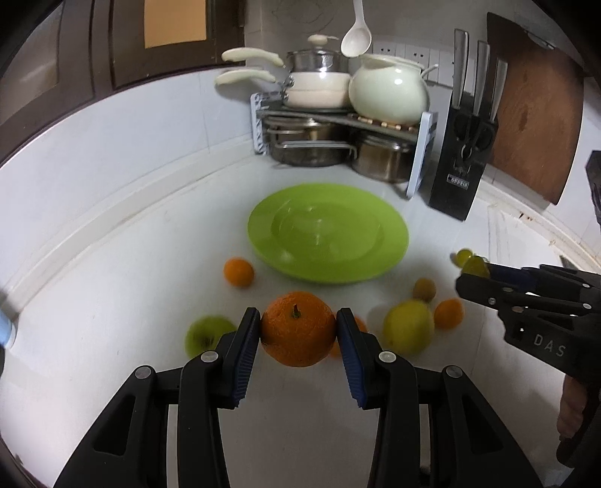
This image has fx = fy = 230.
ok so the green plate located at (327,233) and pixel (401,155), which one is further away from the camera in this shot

pixel (401,155)

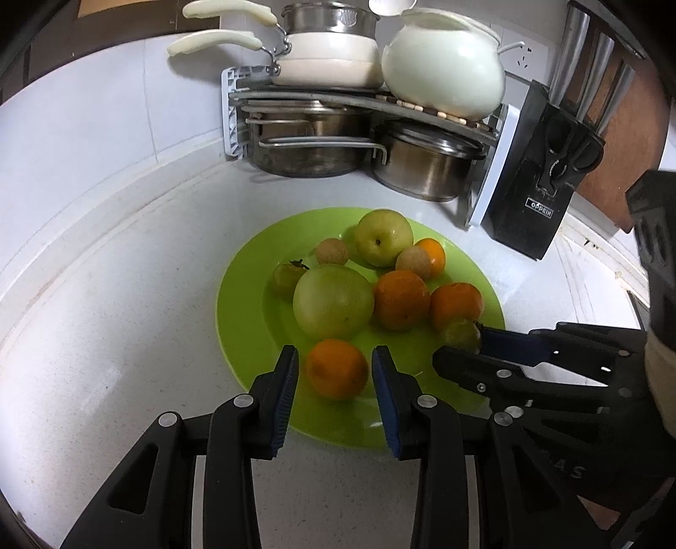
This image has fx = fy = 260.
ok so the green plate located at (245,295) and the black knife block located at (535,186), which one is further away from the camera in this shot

black knife block

